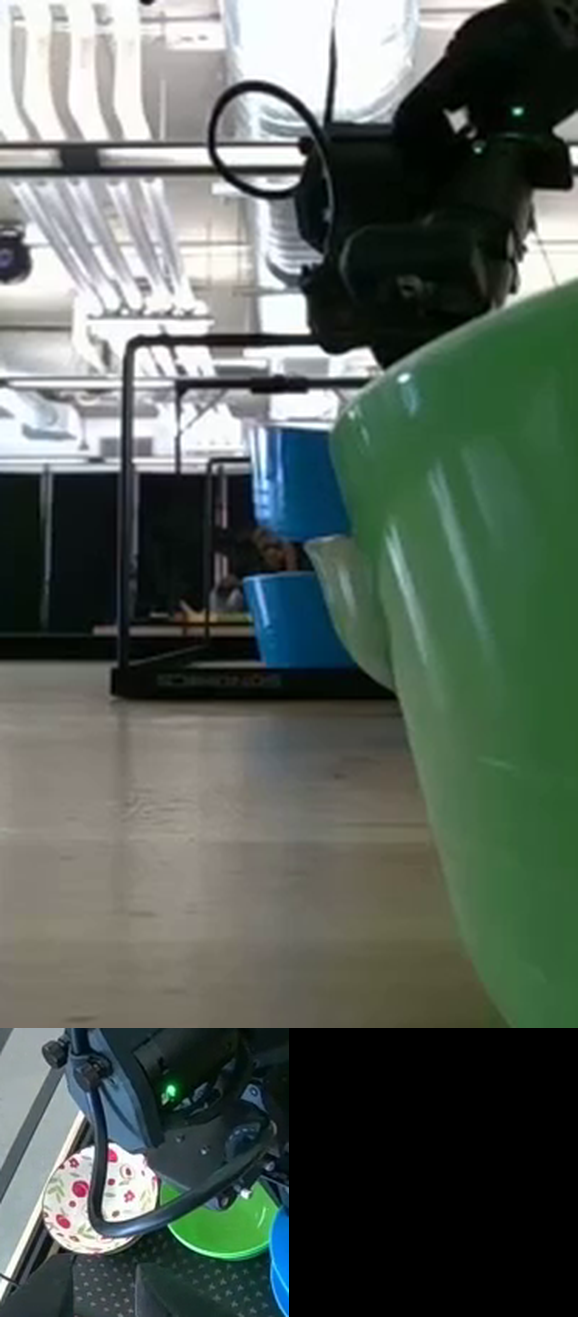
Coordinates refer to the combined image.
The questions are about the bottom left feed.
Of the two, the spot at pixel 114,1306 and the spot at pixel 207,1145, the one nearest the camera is the spot at pixel 207,1145.
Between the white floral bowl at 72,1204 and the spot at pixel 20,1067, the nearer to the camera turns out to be the white floral bowl at 72,1204.
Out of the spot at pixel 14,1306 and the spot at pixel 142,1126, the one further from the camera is the spot at pixel 142,1126.
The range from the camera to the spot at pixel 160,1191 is 0.48 m.
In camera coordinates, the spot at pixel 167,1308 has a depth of 0.08 m.
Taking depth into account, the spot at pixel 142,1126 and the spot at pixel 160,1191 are 0.26 m apart.
